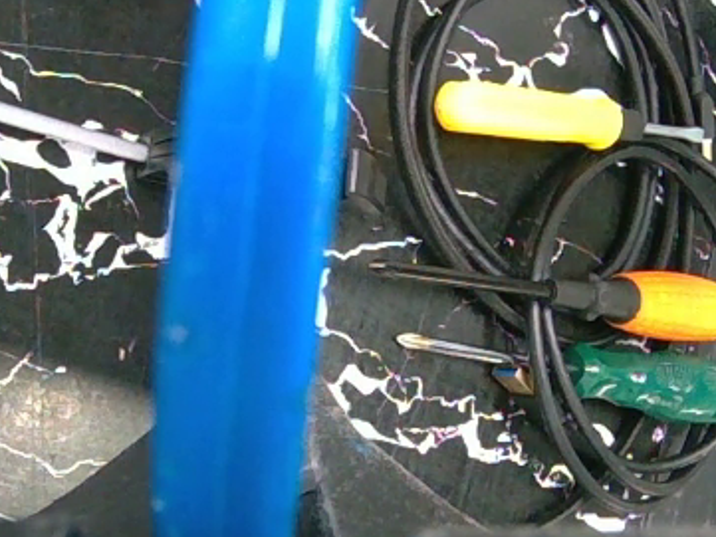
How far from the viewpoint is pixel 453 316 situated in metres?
0.308

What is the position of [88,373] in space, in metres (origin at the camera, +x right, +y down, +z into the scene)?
(-0.074, 0.029, 0.229)

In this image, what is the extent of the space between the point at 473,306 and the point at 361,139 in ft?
0.243

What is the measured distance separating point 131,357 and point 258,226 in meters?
0.195

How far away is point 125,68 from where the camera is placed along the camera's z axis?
237 millimetres

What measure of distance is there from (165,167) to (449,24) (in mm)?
112

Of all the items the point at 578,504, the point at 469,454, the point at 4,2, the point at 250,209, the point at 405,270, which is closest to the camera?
the point at 250,209

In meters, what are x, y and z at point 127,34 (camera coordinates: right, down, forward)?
(-0.065, -0.066, 0.238)

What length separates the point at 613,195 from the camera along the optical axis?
36.5 cm

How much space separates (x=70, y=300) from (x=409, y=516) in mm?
168

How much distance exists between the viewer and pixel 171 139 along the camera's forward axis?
244 millimetres

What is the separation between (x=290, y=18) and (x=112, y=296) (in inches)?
7.61

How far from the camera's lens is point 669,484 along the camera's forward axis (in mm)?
352

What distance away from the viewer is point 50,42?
0.735ft

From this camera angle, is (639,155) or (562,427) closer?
(562,427)

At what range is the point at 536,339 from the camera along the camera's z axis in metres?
0.305

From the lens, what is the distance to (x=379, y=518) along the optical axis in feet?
0.259

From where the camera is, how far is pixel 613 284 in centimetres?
31.7

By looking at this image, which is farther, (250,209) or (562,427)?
(562,427)

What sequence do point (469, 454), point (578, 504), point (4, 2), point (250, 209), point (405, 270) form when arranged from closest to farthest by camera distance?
point (250, 209)
point (4, 2)
point (405, 270)
point (469, 454)
point (578, 504)

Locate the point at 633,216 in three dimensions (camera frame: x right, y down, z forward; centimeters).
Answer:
(11.2, -2.1, 36.3)

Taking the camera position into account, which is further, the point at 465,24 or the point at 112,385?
the point at 465,24

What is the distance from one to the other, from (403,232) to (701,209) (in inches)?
6.20
